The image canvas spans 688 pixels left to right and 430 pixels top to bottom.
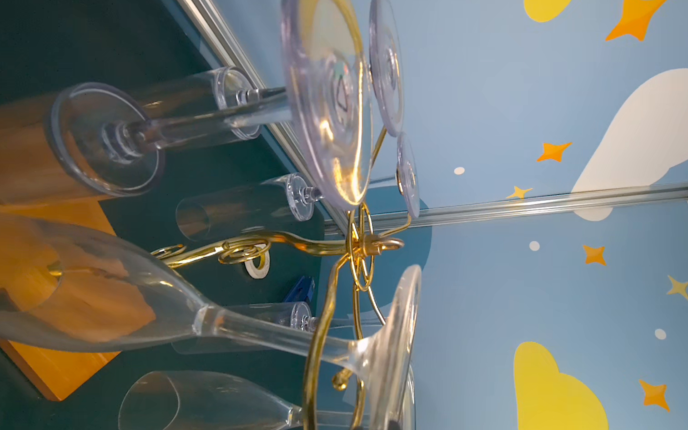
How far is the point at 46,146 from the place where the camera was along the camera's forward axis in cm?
13.8

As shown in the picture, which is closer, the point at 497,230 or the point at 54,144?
the point at 54,144

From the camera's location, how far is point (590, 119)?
0.567m

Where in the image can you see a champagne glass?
[106, 300]

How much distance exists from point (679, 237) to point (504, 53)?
61.9cm

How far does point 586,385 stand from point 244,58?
88.1 cm

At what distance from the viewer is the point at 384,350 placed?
9.6cm

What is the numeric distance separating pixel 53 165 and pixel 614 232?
0.961 metres

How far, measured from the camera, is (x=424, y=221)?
87.6 centimetres

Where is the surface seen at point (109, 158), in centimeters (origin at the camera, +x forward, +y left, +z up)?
(14.7, 10.0, 2.1)

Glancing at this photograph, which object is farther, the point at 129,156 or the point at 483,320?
the point at 483,320

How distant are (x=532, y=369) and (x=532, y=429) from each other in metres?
0.117

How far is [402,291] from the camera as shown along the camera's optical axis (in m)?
0.117

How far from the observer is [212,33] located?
48.6cm

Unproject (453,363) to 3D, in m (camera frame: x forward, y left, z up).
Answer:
(0.685, -0.268, -0.341)

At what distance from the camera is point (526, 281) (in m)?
0.713

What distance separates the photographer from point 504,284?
72.8 centimetres
